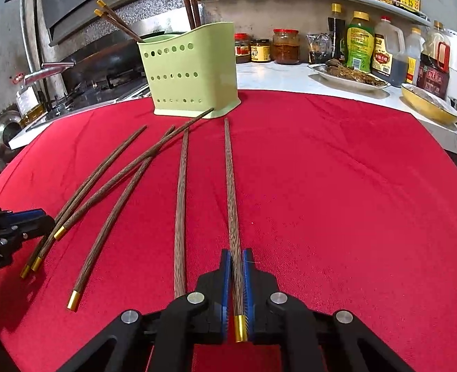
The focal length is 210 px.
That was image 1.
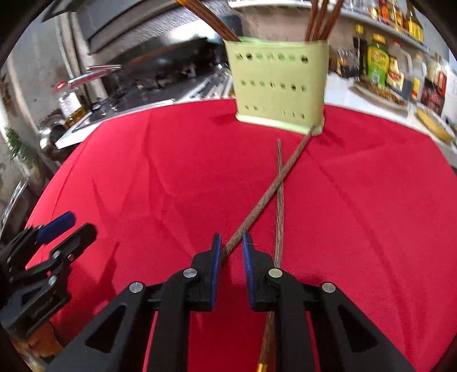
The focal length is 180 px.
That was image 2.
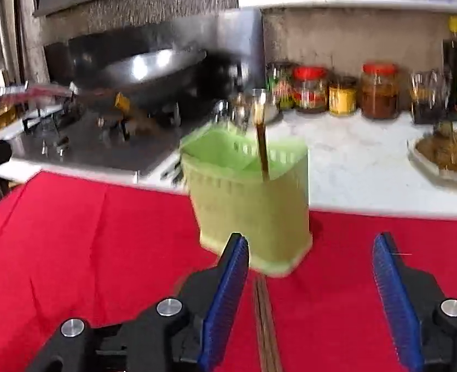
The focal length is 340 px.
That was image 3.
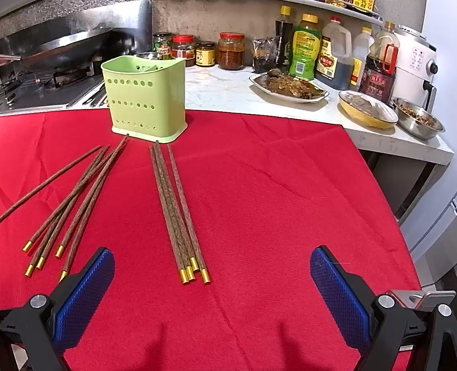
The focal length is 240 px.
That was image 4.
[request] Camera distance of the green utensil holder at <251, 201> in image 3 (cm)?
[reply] 34.9 cm
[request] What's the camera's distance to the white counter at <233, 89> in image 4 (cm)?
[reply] 63.2 cm
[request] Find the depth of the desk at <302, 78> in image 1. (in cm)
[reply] 47.4 cm
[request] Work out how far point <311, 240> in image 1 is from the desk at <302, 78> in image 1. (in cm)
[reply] 48.1 cm
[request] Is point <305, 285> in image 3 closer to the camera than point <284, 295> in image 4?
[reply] no
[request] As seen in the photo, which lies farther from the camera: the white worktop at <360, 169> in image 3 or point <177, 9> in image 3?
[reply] point <177, 9> in image 3
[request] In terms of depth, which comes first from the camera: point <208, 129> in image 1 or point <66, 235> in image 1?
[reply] point <66, 235> in image 1
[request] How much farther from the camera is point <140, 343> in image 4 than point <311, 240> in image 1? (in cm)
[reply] 4.4 cm
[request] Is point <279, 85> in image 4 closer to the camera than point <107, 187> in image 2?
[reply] no
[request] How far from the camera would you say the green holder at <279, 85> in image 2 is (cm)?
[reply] 19.3 cm
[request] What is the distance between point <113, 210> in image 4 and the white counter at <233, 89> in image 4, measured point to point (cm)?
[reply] 47.9 cm
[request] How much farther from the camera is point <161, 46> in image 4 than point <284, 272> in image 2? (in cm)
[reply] 65.8 cm
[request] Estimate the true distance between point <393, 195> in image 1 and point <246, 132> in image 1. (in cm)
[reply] 17.7 cm
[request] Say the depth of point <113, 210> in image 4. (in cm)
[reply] 29.1 cm
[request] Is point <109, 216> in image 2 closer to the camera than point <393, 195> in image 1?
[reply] no
